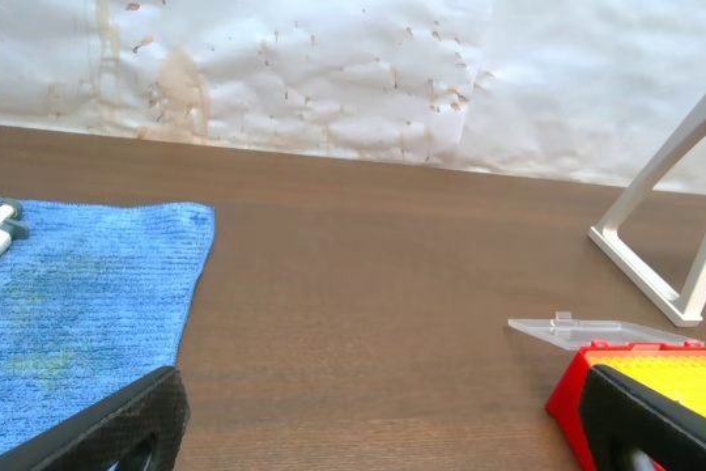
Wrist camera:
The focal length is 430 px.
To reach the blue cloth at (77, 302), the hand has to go left.
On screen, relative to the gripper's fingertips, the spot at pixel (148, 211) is higher.
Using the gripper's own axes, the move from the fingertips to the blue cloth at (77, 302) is 23.1 cm to the left, 10.9 cm down and 17.2 cm forward.
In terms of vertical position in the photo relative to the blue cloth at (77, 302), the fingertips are further down.
